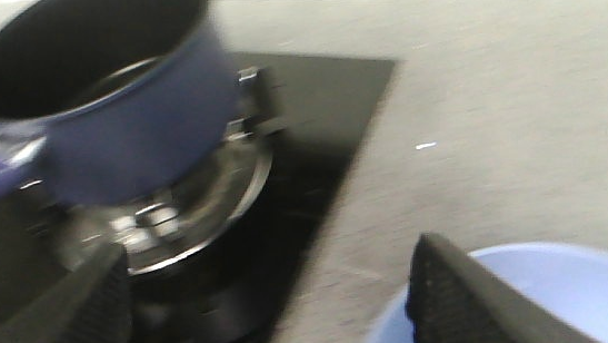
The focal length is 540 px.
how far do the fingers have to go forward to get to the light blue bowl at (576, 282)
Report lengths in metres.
0.105 m
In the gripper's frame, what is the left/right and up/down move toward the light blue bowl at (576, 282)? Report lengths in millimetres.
136 mm right, 79 mm down
